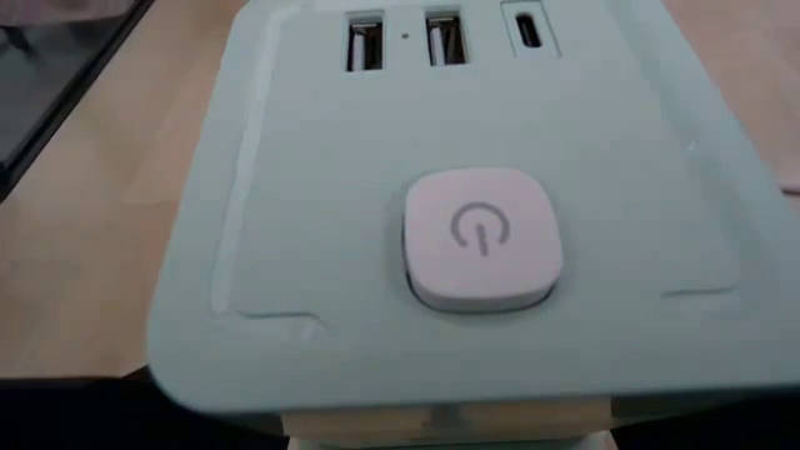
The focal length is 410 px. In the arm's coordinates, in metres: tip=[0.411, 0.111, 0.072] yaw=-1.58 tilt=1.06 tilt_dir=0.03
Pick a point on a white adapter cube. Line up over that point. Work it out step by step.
White adapter cube: at (484, 260)
Where the gripper would land: (441, 293)
Gap right in the image ~ 0.003 m
Gap up in the image ~ -0.026 m, after correcting for the viewing angle (in raw pixels, the point is above the landing spot)
Image right, in the arm's axes = (cos(yaw), sin(yaw)) = (cos(-1.58), sin(-1.58)) = (-0.009, -1.000)
Image up, in the arm's axes = (-sin(yaw), cos(yaw)) = (1.000, -0.009)
Move = gap right * image right + gap up * image up = 0.003 * (-0.009, -1.000) + (-0.026) * (1.000, -0.009) = (-0.026, -0.003) m
New position = tip + move = (0.411, 0.111) + (-0.026, -0.003) = (0.385, 0.108) m
Length of the move = sqrt((-0.026)**2 + (-0.003)**2) = 0.026 m
Lined up before moving (within 0.02 m)? 0.026 >= 0.02, so no
